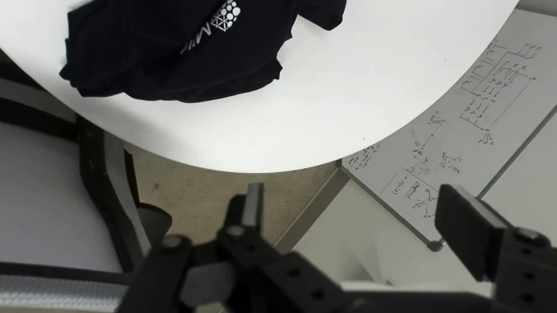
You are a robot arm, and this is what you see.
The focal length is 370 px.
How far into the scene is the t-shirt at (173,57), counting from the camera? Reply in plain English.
Roughly 427 millimeters from the viewpoint.
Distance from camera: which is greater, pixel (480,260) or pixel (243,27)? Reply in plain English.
Pixel (243,27) is further away.
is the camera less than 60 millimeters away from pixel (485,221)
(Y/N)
N
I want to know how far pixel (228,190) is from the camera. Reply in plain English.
Depth: 1570 millimeters.
